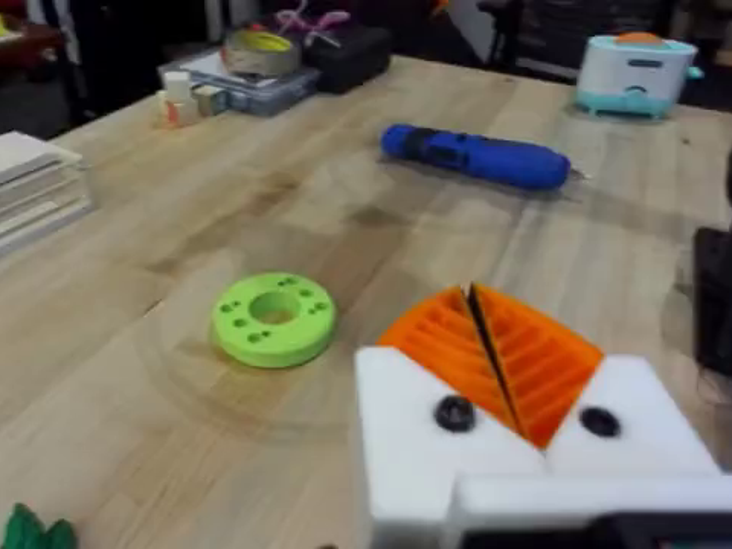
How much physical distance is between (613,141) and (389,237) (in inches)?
15.08

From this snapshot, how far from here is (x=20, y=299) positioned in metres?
0.418

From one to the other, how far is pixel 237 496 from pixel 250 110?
0.555 m

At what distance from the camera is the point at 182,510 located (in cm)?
29.4

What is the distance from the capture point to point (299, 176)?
608 millimetres

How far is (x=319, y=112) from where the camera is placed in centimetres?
75.8

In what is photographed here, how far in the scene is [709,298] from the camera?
44.9cm

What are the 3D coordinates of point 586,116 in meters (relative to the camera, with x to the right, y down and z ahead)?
(0.303, -0.218, 0.787)

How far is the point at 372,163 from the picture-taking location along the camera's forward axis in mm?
641

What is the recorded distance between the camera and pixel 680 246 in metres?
0.536

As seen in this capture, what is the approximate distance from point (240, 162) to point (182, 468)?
0.394m

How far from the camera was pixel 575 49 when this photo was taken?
6.043 feet

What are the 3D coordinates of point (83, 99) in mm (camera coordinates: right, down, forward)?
(-1253, -773, 2398)

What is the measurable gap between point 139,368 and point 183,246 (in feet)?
0.488

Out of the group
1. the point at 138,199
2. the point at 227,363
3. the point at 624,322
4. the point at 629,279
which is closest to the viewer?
the point at 227,363

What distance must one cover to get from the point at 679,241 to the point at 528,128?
0.889 feet

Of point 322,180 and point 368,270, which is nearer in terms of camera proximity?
point 368,270

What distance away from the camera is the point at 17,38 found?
1289 millimetres

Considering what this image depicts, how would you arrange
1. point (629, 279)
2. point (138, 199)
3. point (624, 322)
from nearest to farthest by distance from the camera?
point (624, 322)
point (629, 279)
point (138, 199)

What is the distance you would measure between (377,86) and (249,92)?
0.732ft

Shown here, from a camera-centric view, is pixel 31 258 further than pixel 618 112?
No

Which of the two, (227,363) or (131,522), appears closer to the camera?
(131,522)

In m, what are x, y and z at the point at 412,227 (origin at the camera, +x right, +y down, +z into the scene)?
(0.044, -0.044, 0.535)
